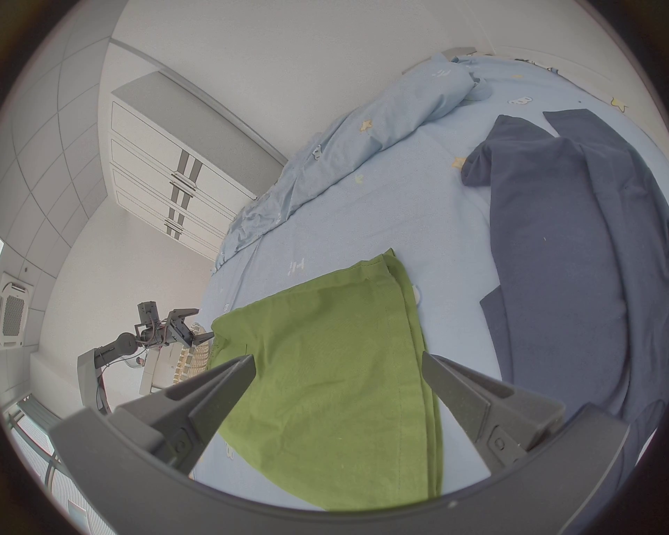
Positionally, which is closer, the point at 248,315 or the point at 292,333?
the point at 292,333

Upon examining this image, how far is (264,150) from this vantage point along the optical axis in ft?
4.418

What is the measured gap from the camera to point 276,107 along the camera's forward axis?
103.9 cm

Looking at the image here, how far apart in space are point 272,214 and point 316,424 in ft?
1.946

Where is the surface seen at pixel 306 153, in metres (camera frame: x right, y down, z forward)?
(-0.094, -0.403, 0.561)

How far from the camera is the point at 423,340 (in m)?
0.143

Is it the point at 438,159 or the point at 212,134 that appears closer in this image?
the point at 438,159

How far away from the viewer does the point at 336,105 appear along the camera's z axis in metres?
1.006

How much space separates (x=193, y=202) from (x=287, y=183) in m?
1.331

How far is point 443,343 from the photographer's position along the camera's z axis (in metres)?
0.132

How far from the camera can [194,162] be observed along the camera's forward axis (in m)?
0.950

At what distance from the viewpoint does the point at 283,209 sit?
542 mm

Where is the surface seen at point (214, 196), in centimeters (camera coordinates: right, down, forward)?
(-95.7, -57.5, 123.2)

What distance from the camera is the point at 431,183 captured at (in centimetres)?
21.9

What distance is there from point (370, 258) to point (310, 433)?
0.706 feet

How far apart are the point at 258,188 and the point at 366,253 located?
128.9cm

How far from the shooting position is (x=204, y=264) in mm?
2291

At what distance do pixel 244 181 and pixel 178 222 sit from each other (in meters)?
1.132

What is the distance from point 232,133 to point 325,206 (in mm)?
1418

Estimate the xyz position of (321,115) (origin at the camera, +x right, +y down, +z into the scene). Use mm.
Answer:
(-86, -1127, 1079)

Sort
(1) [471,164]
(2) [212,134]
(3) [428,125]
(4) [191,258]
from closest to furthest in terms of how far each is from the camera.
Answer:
(1) [471,164], (3) [428,125], (2) [212,134], (4) [191,258]

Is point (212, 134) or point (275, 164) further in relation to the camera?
point (275, 164)

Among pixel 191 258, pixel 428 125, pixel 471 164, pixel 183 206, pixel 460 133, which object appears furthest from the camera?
pixel 191 258
